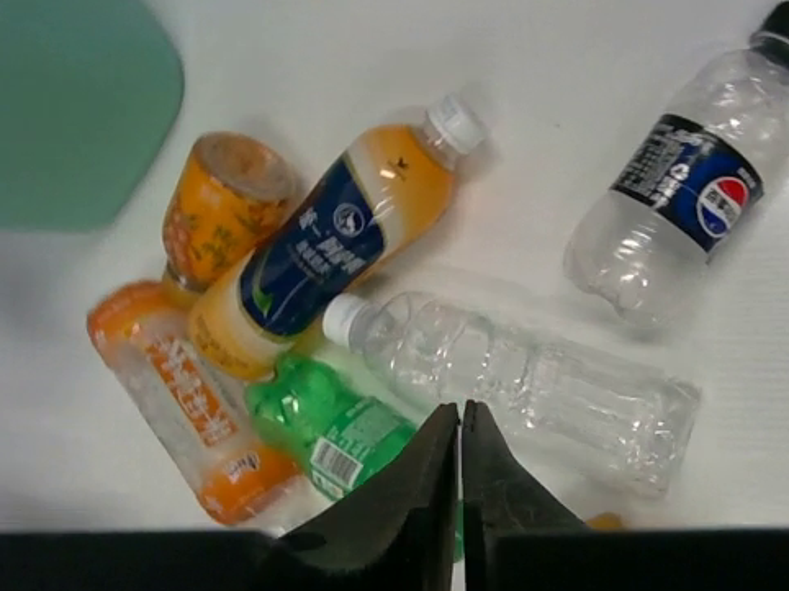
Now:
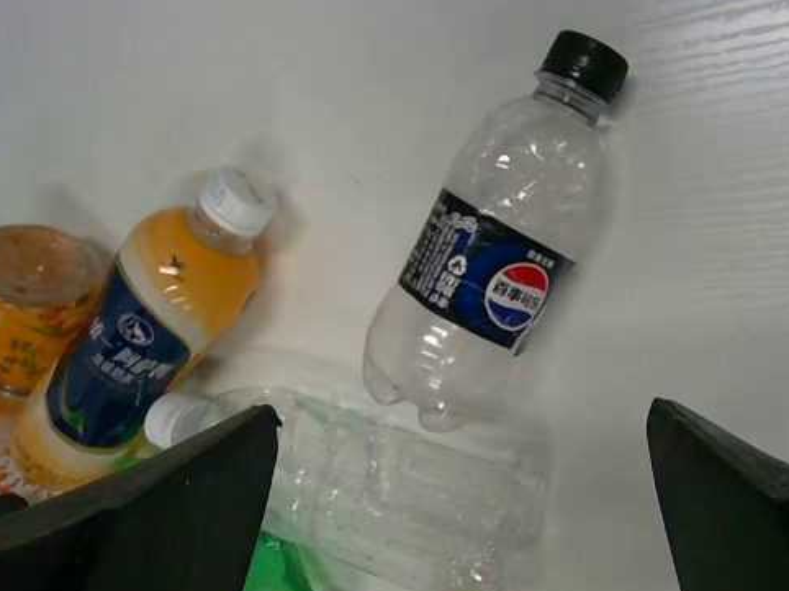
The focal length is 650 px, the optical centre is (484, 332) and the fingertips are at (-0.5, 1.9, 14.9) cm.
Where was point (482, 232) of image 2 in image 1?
[706, 146]
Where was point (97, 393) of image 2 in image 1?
[291, 279]
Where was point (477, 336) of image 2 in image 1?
[685, 235]
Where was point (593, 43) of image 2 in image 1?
out of view
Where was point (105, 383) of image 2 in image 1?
[302, 270]
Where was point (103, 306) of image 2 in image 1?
[316, 201]
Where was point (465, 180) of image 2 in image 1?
[692, 106]
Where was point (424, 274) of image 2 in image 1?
[646, 179]
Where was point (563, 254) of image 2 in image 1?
[761, 178]
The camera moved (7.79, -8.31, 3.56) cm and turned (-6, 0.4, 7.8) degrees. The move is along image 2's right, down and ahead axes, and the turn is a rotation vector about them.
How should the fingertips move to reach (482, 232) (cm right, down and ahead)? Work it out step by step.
In image 1: (706, 146)
Lens distortion: small
With the camera's turn undone = (706, 146) rotated by (6, -0.4, -7.8) degrees = (677, 41)
Disparity in x = 677 − 482 = 195 px
Pixels from centre = 677 − 484 = 193 px
Depth = (focal length × move right − pixels from centre × move ahead) / disparity = (650 × 7.79 − 193 × 3.56) / 195 = (5063.5 − 687.08) / 195 = 4376.42 / 195 = 22.4 cm
Right of the camera = (x − centre x) × depth / focal length = (482 − 484) × 22.4 / 650 = -0.1 cm
Down from the camera = (y − centre y) × depth / focal length = (232 − 332) × 22.4 / 650 = -3.4 cm
Offset = (right, down, depth) − fingertips = (-0.1, -3.4, 22.4) − (-0.5, 1.9, 14.9) = (0.4, -5.3, 7.5) cm
Would closing now pinch that exact spot? no
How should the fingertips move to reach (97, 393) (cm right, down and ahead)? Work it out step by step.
In image 1: (291, 279)
Lens distortion: small
With the camera's turn undone = (291, 279) rotated by (6, -0.4, -7.8) degrees = (274, 237)
Disparity in x = 274 − 97 = 177 px
Pixels from centre = 274 − 484 = -210 px
Depth = (focal length × move right − pixels from centre × move ahead) / disparity = (650 × 7.79 − (-210) × 3.56) / 177 = (5063.5 − (-747.6)) / 177 = 5811.1 / 177 = 32.8 cm
Right of the camera ≈ -19.8 cm
Down from the camera ≈ 3.1 cm
Offset = (right, down, depth) − fingertips = (-19.8, 3.1, 32.8) − (-0.5, 1.9, 14.9) = (-19.3, 1.2, 17.9) cm
Would closing now pinch that exact spot? no
